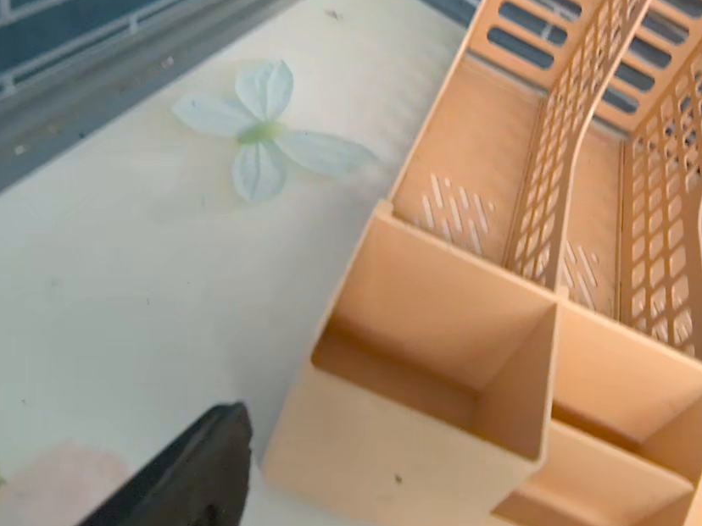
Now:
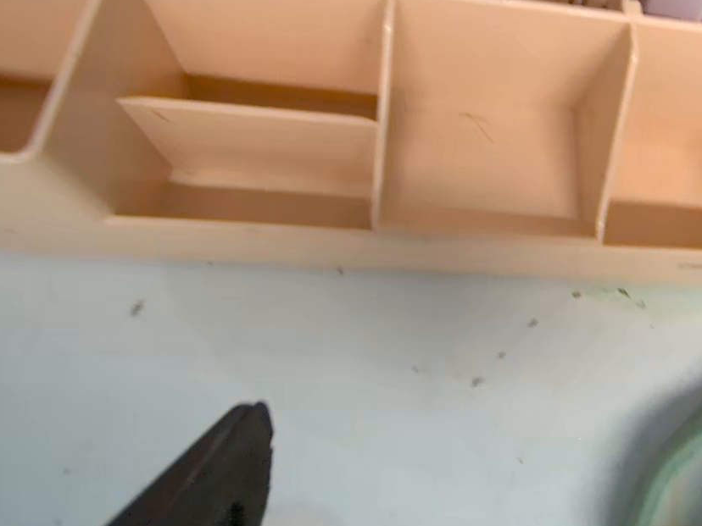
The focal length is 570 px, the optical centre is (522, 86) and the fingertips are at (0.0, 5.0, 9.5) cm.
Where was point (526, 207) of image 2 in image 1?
out of view
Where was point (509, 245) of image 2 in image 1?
out of view
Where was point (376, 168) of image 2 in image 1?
out of view
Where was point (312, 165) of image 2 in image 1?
[606, 502]
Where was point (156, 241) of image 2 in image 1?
out of view
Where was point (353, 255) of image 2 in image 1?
out of view
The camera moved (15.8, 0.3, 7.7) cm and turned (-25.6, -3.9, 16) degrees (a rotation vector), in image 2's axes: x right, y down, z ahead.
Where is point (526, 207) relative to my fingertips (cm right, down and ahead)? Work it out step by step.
Match in image 1: out of view, so can't triangulate
Estimated depth ≈ 21.9 cm
Right of the camera ≈ 0.1 cm
Down from the camera ≈ 4.3 cm
From the fingertips = (right, down, depth) - fingertips = (0.1, 4.3, 21.9) - (0.0, 5.0, 9.5) = (0.1, -0.7, 12.4) cm
Between the fingers? no
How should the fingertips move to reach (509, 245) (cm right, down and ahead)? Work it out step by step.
Match in image 1: out of view, so can't triangulate
Estimated depth ≈ 20.1 cm
Right of the camera ≈ -0.5 cm
Down from the camera ≈ 5.2 cm
From the fingertips = (right, down, depth) - fingertips = (-0.5, 5.2, 20.1) - (0.0, 5.0, 9.5) = (-0.5, 0.2, 10.6) cm
Between the fingers? no
